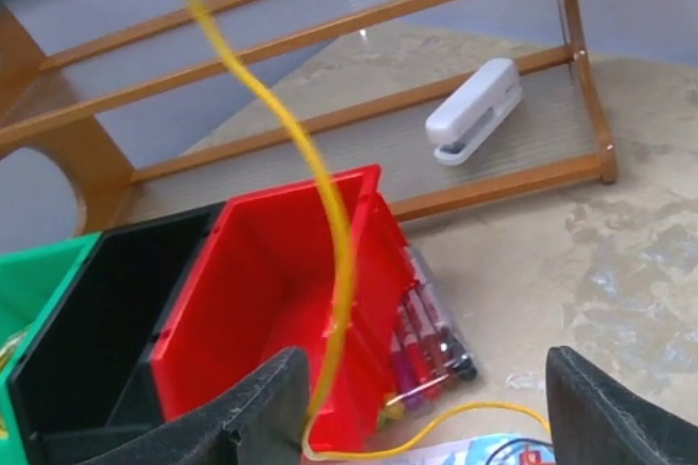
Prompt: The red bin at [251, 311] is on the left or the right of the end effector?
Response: left

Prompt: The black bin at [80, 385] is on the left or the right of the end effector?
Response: left

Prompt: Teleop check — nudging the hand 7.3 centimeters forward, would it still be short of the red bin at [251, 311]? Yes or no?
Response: yes

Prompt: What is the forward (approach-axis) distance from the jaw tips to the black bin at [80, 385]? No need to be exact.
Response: 14 centimeters

